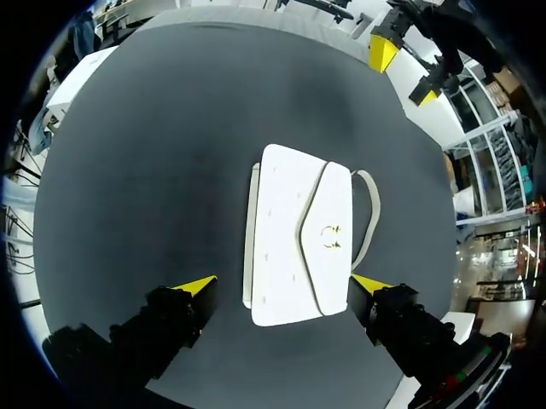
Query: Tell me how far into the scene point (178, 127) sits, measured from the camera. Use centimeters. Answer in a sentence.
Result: It's roughly 21.8 cm from the lens.
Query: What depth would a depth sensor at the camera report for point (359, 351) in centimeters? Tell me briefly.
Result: 25.2 cm or so.
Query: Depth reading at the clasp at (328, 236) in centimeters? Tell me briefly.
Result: Somewhere near 19.8 cm.
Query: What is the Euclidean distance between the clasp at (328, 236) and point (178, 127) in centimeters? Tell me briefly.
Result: About 26.0 cm, straight-line.
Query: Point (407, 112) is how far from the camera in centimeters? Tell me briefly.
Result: Maybe 43.5 cm.
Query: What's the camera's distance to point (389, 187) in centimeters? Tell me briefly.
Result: Around 33.2 cm.
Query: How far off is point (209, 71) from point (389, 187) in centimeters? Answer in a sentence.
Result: My estimate is 43.6 cm.
